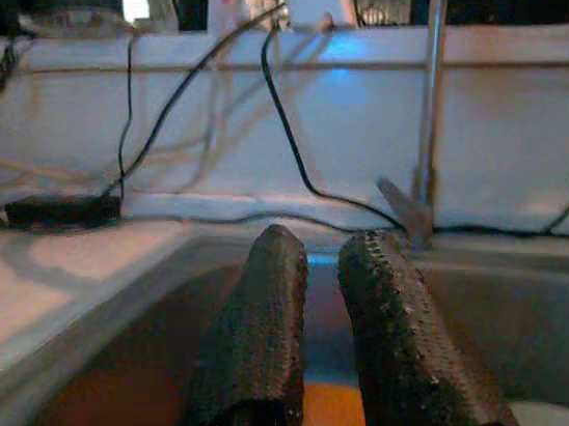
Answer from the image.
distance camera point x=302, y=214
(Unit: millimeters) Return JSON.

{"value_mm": 521}

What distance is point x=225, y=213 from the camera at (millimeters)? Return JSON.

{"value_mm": 545}

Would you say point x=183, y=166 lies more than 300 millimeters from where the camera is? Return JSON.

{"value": true}

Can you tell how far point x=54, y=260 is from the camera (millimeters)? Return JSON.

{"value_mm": 435}

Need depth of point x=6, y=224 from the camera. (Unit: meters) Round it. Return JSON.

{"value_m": 0.55}

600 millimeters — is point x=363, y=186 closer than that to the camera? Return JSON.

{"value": true}

